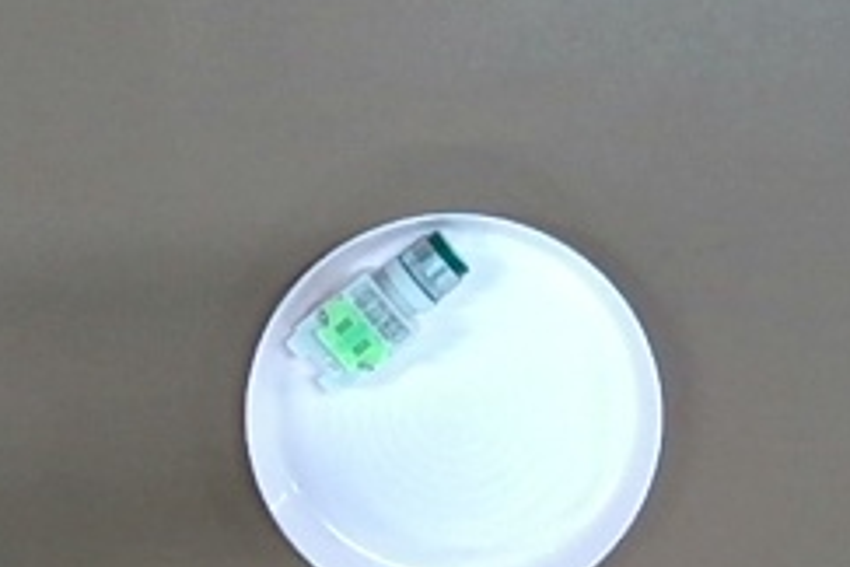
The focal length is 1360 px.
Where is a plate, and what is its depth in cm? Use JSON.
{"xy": [466, 484], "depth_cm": 62.0}
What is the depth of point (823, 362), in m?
0.61
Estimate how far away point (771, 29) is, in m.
0.58
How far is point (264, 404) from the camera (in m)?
0.61
